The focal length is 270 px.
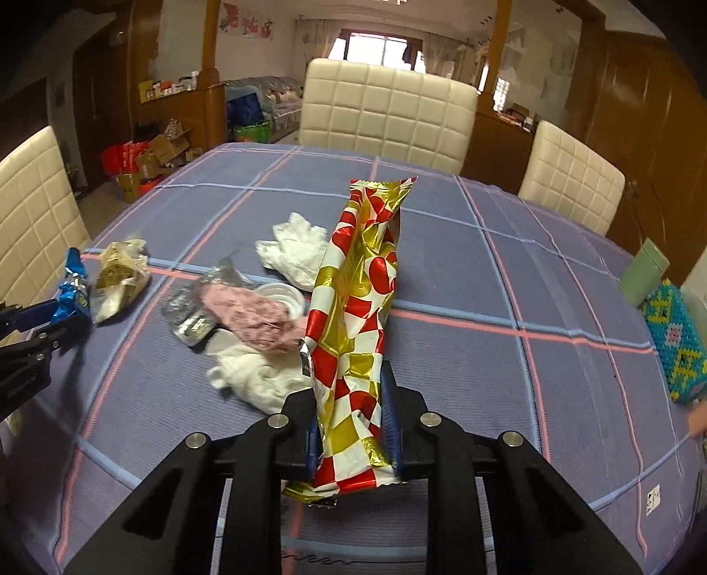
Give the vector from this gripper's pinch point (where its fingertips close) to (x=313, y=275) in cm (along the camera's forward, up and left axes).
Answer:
(6.1, 5.4, 2.9)

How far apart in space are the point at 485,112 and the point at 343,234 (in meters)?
1.940

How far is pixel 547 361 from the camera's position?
18.6 cm

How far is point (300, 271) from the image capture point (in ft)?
0.621

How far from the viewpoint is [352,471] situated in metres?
0.071

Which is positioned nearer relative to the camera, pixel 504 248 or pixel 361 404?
pixel 361 404

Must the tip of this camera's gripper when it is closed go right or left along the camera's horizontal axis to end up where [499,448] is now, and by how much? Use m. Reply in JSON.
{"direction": "right", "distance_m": 0.041}

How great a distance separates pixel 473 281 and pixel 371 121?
0.478m

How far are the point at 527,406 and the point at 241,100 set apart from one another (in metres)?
2.859

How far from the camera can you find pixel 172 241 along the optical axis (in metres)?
0.227

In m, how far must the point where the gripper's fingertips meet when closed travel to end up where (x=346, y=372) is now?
0.027

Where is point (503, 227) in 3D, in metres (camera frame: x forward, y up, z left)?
(0.338, 0.106, -0.215)

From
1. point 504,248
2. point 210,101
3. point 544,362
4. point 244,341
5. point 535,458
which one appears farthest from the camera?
point 210,101

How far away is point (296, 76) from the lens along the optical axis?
4.035 metres

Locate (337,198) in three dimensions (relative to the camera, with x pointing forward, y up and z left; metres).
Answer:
(0.314, 0.124, 0.019)

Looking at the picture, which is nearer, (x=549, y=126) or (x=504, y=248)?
(x=504, y=248)

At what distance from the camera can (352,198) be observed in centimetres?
16.2

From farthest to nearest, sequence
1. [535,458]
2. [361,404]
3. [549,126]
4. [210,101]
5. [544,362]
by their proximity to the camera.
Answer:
1. [210,101]
2. [549,126]
3. [544,362]
4. [361,404]
5. [535,458]

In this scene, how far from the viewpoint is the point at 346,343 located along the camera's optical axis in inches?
4.40

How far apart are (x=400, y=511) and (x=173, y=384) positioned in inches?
5.93

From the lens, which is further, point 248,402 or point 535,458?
point 248,402

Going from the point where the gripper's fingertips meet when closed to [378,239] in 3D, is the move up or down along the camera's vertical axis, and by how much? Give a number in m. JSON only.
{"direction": "up", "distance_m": 0.071}

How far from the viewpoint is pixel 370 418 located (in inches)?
3.62

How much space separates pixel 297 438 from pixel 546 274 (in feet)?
1.106

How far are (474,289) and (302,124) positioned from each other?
545 millimetres

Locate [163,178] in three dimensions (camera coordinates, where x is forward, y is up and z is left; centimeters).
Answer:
(168.7, 101.5, 158.1)

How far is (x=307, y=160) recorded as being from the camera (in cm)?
40.0
